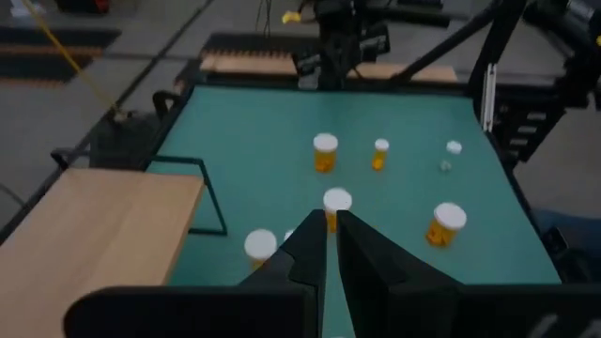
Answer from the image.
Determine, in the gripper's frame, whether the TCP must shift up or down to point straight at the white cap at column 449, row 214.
Down.
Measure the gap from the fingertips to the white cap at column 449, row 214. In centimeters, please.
40.8 centimeters.
